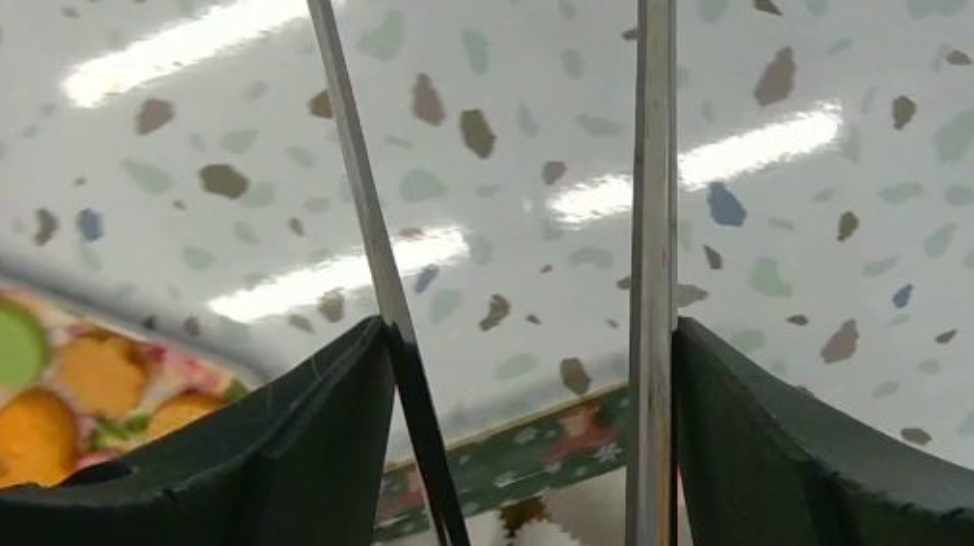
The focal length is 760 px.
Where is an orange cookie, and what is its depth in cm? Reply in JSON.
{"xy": [101, 370], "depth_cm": 34.5}
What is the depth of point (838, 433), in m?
0.087
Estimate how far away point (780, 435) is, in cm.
8.7
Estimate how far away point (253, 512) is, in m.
0.073
